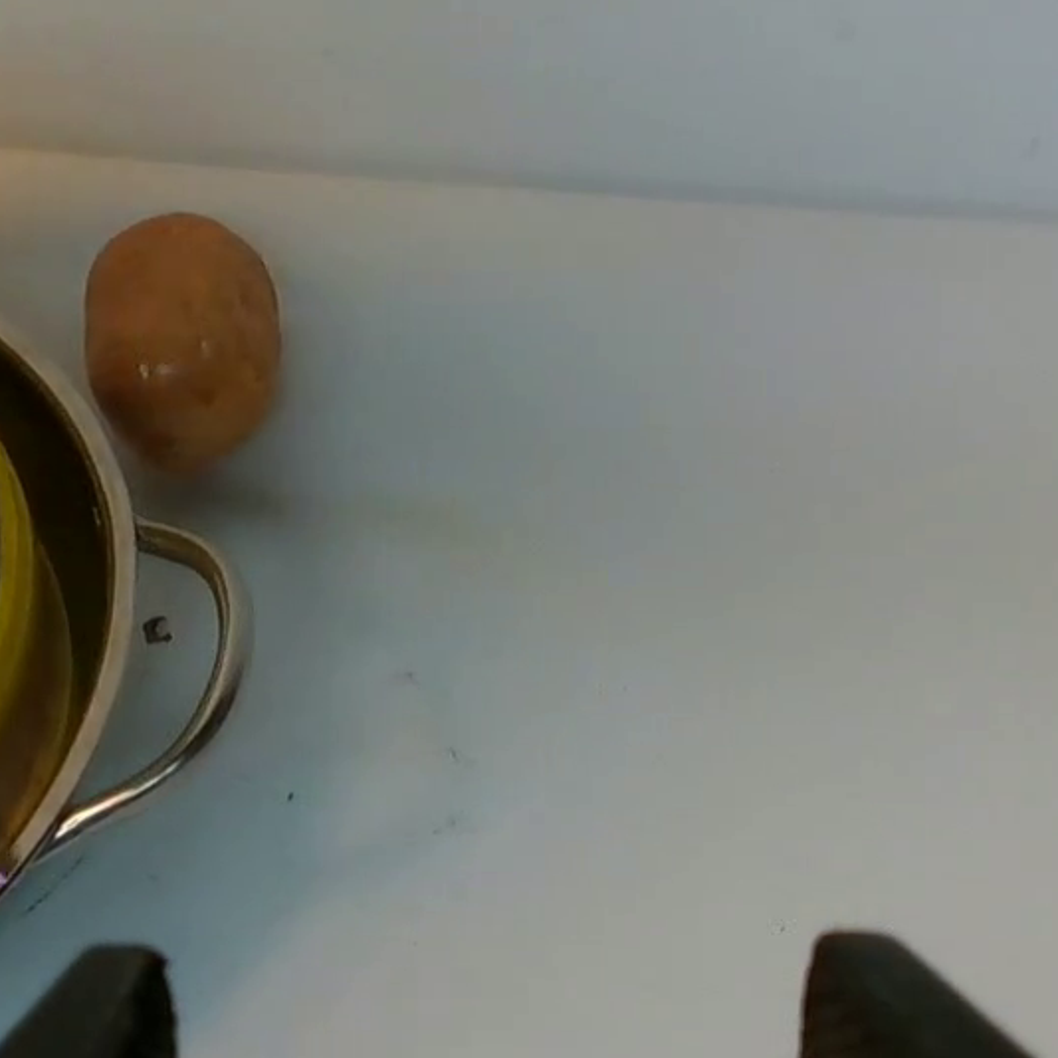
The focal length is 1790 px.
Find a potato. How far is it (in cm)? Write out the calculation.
Pixel: (179, 280)
Edges: (183, 212), (183, 472)
Apparent size = 472 - 212 = 260 px
Actual size ≈ 8.2 cm
Distance = focal length × actual size / apparent size = 1790 × 8.2 / 260 = 56.5 cm
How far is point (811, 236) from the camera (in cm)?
63.3
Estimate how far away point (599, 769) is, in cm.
52.3
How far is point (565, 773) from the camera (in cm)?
52.3
